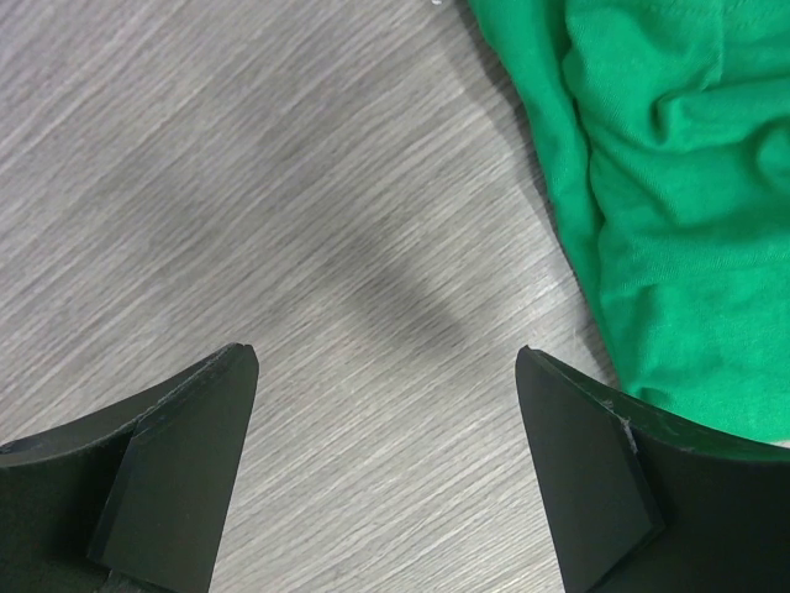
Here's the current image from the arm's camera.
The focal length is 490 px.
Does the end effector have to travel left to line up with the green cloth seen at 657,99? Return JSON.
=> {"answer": false}
